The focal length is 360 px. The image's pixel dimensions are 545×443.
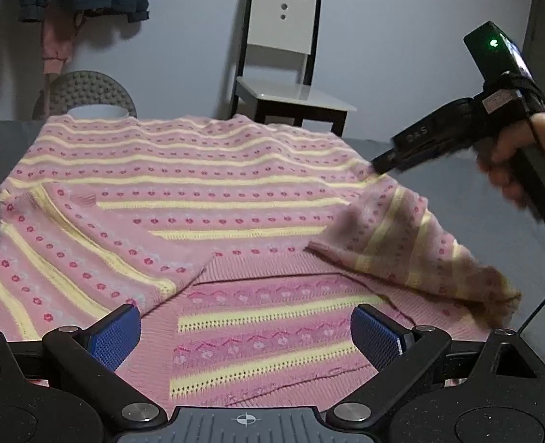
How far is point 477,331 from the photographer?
0.865 feet

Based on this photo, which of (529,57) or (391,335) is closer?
(391,335)

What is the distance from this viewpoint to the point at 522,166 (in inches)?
10.09

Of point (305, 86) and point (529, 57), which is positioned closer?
point (305, 86)

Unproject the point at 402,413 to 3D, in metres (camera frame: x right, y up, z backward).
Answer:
(0.025, -0.036, -0.058)

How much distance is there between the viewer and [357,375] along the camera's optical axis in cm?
21.4

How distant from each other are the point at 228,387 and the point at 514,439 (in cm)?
16.8

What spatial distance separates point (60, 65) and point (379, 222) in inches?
48.95

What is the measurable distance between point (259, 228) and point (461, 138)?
20.9 cm

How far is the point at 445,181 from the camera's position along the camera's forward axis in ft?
1.952

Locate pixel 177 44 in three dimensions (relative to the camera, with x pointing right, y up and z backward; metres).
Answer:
(-0.417, 0.800, -1.435)

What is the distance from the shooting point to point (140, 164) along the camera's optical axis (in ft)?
1.308

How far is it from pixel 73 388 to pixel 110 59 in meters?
1.646

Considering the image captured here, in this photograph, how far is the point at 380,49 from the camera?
1.725m

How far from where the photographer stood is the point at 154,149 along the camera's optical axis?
443 millimetres

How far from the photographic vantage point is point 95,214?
0.293m

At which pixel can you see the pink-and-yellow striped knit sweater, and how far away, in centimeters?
[175, 185], 37.6 centimeters

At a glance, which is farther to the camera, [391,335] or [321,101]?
[321,101]
